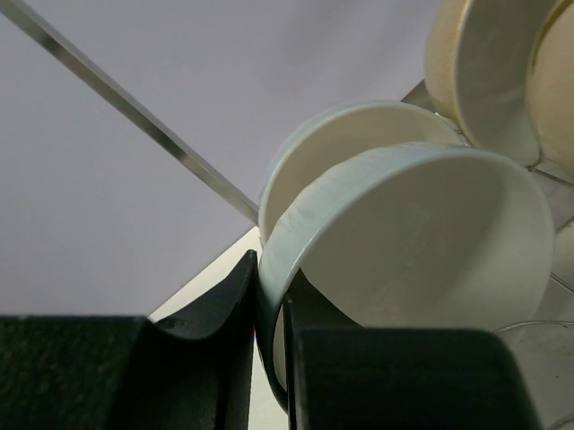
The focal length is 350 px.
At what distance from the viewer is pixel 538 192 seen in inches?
5.51

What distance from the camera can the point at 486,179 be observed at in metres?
0.147

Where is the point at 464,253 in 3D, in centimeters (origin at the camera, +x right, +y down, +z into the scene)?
(8.7, 1.8, 17.1)

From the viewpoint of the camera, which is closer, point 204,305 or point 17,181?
point 204,305

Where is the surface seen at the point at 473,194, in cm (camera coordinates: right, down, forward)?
(8.3, -1.0, 15.5)

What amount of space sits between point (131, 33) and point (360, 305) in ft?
1.124

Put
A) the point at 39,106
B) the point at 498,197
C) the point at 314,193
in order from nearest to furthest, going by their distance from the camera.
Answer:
the point at 314,193 → the point at 498,197 → the point at 39,106

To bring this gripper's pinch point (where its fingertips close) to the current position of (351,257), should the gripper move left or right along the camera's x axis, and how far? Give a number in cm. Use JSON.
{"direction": "right", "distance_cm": 3.8}

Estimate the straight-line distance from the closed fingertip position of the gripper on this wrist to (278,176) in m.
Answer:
0.050

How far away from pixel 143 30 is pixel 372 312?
1.125 ft

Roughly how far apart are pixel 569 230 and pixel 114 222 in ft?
1.533

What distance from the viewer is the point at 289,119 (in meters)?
0.412

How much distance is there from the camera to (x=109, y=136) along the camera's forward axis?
1.304ft

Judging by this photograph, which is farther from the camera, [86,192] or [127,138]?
[86,192]

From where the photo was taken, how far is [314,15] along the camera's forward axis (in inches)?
14.06

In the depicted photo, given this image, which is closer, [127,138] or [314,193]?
[314,193]

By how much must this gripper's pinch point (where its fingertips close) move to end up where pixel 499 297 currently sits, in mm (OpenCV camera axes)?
(107, 20, 15)

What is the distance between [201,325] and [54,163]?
427 millimetres

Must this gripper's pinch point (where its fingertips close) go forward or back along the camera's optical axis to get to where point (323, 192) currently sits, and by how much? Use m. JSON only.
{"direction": "back", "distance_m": 0.032}

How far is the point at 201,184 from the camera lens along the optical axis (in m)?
0.444

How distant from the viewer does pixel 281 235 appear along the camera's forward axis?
0.123 metres

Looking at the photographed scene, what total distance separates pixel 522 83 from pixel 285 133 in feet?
0.872

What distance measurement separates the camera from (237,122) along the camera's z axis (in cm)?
40.7

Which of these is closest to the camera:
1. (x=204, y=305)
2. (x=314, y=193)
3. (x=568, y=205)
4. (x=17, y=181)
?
(x=204, y=305)

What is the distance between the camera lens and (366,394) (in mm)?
31

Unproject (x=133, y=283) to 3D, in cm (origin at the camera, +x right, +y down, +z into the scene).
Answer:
(-22.7, 9.9, 52.0)

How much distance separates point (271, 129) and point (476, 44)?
0.911ft
